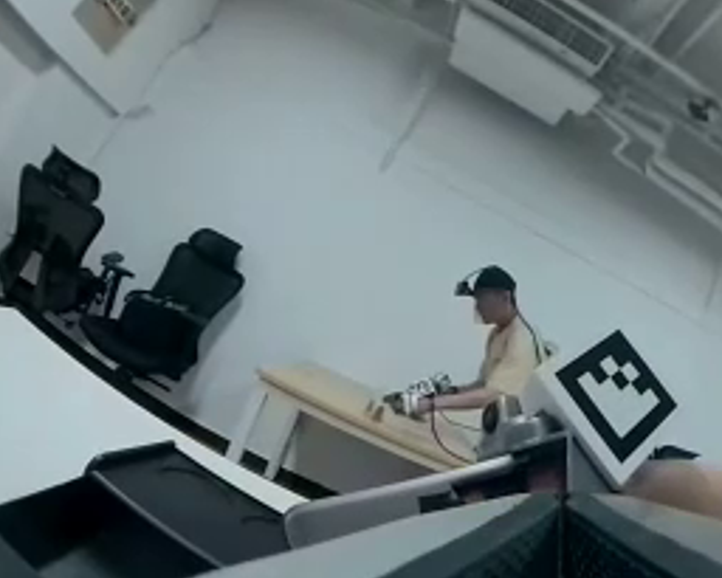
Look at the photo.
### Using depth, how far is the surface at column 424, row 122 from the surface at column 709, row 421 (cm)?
308.9 cm or so.

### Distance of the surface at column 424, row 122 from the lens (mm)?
It's 2852 mm away.

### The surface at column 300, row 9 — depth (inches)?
The surface at column 300, row 9 sits about 119.3 in away.

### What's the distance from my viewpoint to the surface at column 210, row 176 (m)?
Looks like 2.958 m.

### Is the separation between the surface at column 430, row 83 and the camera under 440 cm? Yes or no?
yes

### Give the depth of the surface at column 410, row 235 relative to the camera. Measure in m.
About 2.789 m.

